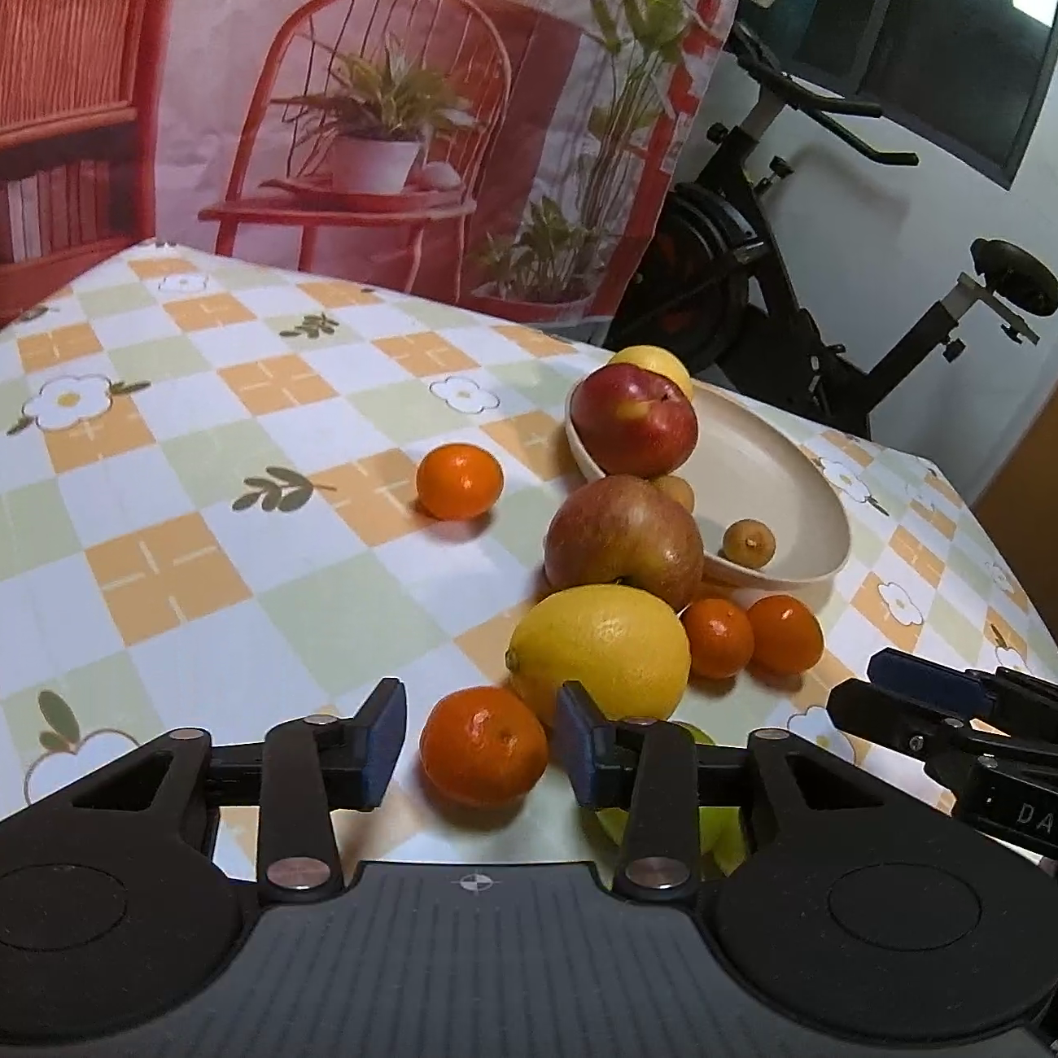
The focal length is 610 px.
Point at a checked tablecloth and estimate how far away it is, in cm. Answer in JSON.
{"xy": [165, 570], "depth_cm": 22.6}
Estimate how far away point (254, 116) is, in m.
0.576
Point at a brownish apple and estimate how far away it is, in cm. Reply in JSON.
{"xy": [622, 534], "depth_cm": 23.3}
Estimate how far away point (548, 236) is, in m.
1.047
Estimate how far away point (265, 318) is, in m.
0.389
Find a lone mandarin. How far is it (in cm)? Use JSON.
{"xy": [460, 481], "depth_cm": 26.9}
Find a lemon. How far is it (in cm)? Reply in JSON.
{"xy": [601, 648], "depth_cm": 19.3}
